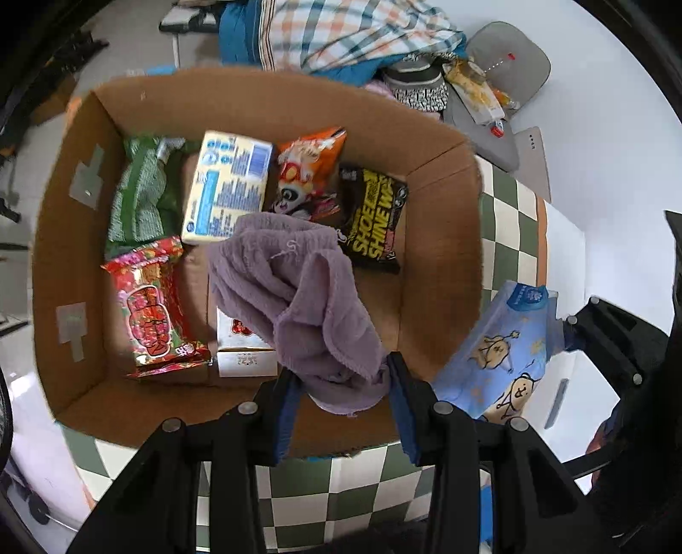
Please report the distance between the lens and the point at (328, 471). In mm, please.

287 millimeters.

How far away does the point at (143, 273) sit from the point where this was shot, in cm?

16.9 centimeters.

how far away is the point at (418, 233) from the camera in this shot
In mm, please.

269 millimeters.

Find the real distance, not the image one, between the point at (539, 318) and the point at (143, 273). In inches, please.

11.1 inches.

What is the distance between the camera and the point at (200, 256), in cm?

21.7 centimeters.

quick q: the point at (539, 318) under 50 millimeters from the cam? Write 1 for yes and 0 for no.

0

